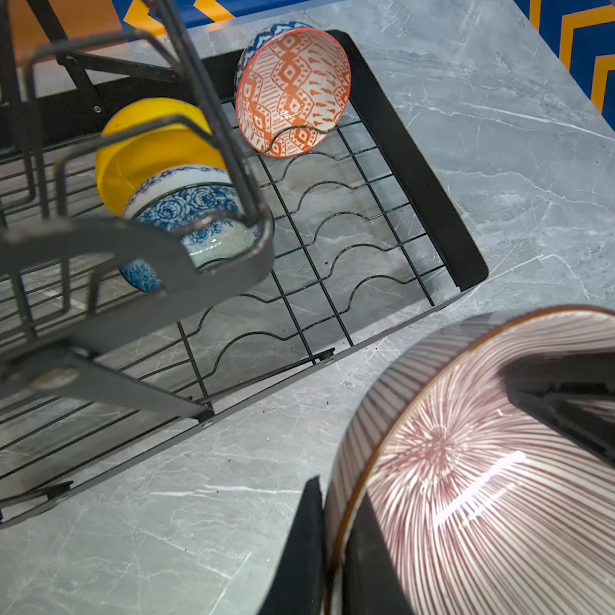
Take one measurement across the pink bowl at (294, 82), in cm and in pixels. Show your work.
Actual size ≈ 10.8 cm
Opposite edges: (238, 83), (348, 100)
Size in the image = √((348 − 238)² + (100 − 83)²) = 111 px
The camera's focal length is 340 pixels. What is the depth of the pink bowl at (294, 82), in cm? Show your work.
Distance = focal length × actual size / size in the image = 340 × 10.8 / 111 = 33.1 cm
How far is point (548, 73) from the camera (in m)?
0.489
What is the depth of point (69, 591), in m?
0.250
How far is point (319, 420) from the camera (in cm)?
31.0
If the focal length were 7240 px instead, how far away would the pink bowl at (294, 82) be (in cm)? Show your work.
Distance = focal length × actual size / size in the image = 7240 × 10.8 / 111 = 704.4 cm
